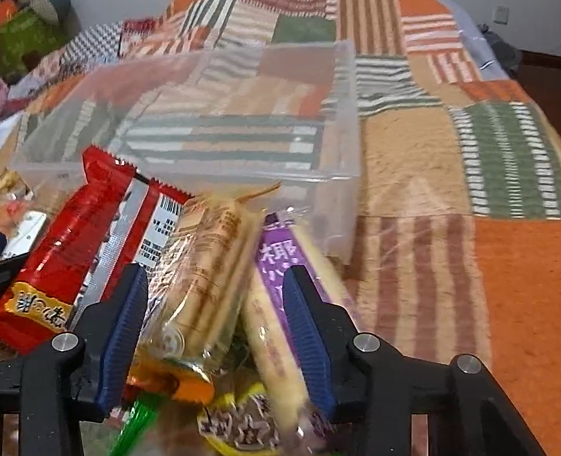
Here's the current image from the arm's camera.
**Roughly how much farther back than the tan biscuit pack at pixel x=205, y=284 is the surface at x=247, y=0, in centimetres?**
44.7

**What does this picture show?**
Dark gripper fingers are positioned around several packaged snacks in front of a clear plastic container on a patterned, multicoloured cloth.

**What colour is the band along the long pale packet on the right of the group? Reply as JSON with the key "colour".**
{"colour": "purple"}

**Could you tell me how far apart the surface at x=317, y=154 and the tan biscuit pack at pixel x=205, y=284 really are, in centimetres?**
18.7

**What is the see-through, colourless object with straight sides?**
A clear plastic container

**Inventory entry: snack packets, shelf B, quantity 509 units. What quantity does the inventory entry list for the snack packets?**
509 units

